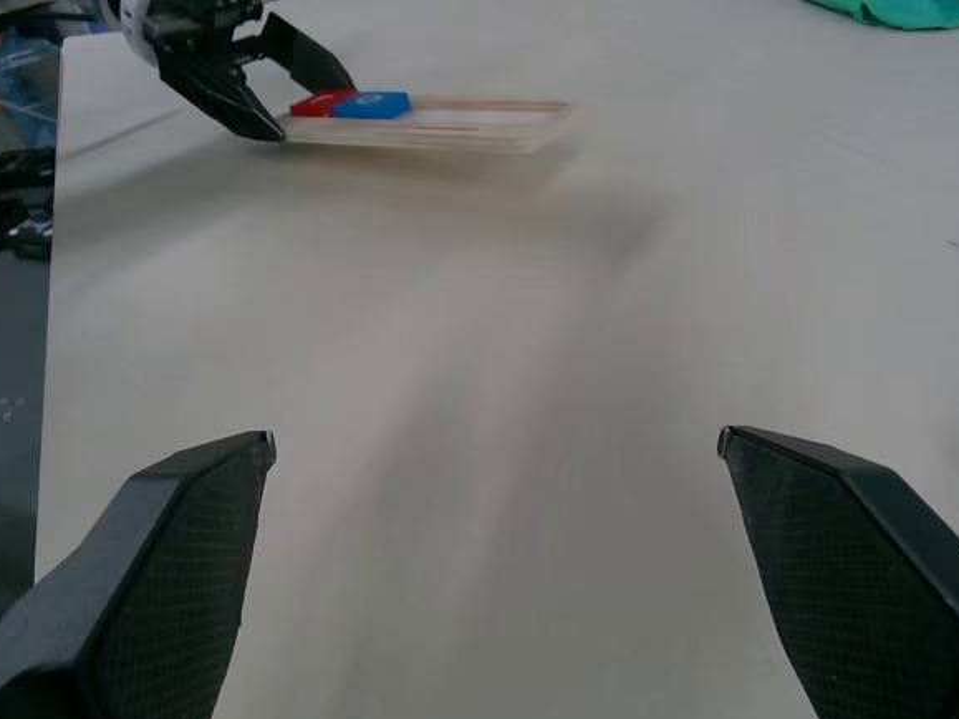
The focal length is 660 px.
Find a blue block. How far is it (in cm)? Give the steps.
Position in the image: (370, 103)
Edges: (335, 105), (409, 105)
Size in pixels = 409 - 335 = 74 px
True size ≈ 4.5 cm
Depth = focal length × true size / size in pixels = 660 × 4.5 / 74 = 40.1 cm
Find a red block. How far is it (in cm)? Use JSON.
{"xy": [318, 106], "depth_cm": 39.7}
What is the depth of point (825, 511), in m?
0.075
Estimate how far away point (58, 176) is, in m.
0.424
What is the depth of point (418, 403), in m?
0.236
